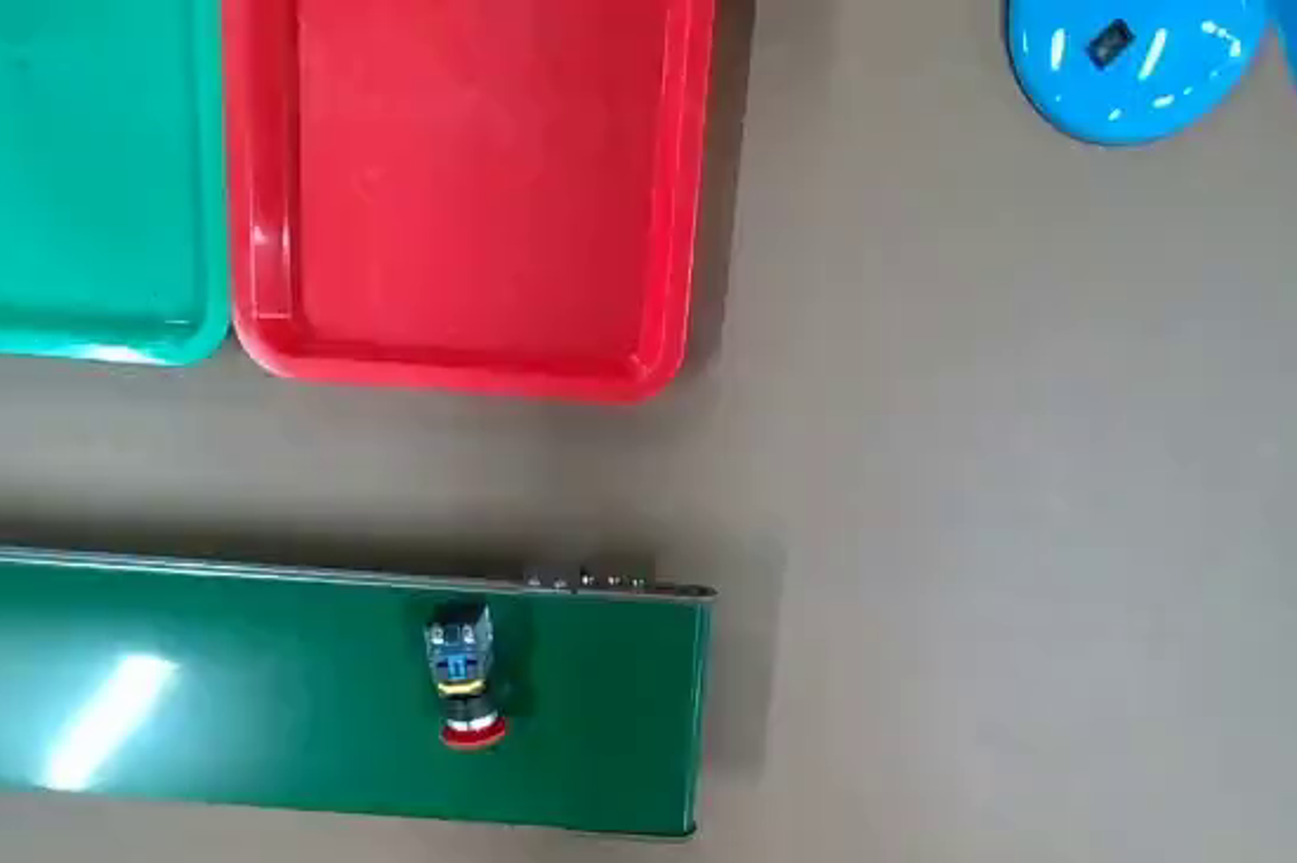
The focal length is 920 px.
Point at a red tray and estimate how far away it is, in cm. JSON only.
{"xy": [465, 175], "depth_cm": 53.1}
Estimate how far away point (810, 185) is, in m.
0.532
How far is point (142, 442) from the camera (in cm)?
57.6
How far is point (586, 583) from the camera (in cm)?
53.5
